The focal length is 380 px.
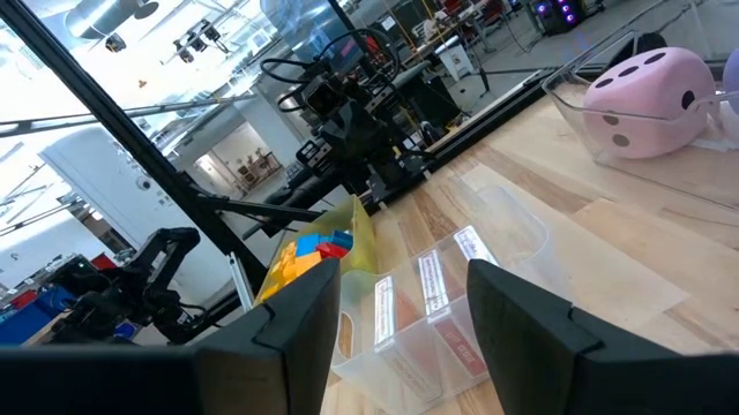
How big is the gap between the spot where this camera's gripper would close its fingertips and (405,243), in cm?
45.9

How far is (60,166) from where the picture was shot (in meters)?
3.870

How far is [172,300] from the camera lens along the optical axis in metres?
0.856

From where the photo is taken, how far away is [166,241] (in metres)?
0.975

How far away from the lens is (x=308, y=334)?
0.072m

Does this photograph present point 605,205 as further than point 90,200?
No

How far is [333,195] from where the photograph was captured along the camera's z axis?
49.00 inches

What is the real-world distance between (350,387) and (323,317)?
1.093ft

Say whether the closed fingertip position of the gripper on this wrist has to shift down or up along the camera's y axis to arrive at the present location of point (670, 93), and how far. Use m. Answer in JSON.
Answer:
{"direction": "up", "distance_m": 0.123}

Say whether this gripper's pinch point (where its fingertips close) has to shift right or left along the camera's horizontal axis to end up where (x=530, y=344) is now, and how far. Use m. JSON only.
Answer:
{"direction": "right", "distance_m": 0.020}

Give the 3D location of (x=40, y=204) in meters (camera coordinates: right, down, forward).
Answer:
(-3.249, -0.051, 3.694)

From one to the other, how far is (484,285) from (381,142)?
65.4 cm

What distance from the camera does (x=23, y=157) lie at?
3.691 m

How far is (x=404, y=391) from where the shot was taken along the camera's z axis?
287 millimetres

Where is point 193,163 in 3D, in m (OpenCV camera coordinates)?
(-2.276, -0.605, 4.853)

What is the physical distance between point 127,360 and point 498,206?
1.604 ft

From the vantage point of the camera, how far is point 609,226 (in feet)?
1.115

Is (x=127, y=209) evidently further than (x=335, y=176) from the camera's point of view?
Yes

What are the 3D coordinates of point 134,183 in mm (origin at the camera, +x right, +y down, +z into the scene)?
(-2679, -296, 4266)

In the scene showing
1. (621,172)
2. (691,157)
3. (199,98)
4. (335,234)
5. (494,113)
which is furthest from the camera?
(199,98)

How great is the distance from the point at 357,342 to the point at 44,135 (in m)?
4.899

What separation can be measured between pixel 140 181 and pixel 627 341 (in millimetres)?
5037

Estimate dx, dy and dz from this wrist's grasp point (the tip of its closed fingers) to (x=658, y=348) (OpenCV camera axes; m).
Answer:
(0.035, 0.003, -0.050)

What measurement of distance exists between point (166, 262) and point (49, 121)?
412.1cm

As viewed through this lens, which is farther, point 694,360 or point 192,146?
point 192,146

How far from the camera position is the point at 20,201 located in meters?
3.593

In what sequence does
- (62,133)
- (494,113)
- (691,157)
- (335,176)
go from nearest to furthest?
(691,157) → (494,113) → (335,176) → (62,133)
